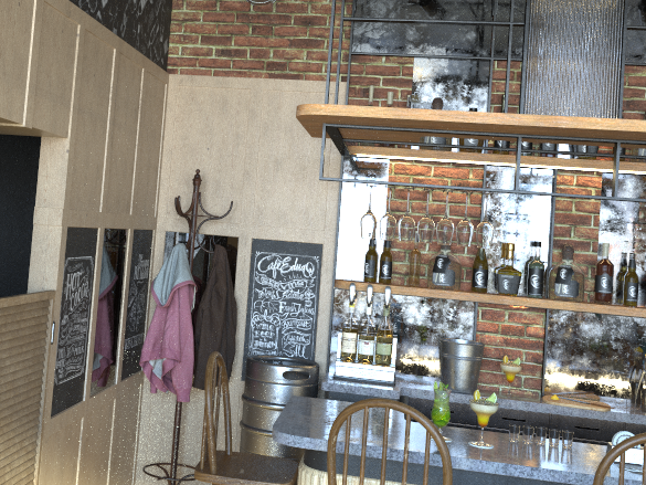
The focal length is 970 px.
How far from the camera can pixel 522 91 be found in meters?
3.79

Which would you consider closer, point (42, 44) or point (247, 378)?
point (42, 44)

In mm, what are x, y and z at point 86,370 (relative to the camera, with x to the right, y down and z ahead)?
(-1045, 575, 4290)

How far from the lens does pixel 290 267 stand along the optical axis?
5.31 metres

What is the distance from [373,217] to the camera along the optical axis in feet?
12.6

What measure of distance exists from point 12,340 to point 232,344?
1897 mm

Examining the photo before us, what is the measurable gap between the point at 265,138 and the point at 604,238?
1.79m

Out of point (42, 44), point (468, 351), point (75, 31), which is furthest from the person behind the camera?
point (468, 351)

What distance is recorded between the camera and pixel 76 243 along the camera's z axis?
4.00 metres

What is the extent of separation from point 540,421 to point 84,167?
2528 millimetres

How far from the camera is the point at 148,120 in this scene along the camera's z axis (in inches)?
197

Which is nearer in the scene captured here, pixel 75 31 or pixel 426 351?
pixel 75 31

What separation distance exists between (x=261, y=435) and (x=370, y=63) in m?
2.03

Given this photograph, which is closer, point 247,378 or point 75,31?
point 75,31

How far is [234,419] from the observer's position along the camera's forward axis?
5329 mm

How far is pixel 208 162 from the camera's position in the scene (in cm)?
534

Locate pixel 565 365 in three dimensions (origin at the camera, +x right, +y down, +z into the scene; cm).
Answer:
(120, 60, 522)

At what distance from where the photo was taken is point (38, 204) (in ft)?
12.4

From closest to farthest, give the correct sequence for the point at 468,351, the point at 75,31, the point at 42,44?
the point at 42,44, the point at 75,31, the point at 468,351

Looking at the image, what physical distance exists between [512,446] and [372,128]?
4.23ft

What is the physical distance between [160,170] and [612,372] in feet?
8.30

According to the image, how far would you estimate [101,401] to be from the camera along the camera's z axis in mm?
4550

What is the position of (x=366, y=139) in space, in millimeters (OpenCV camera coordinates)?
(188, -458, 4390)
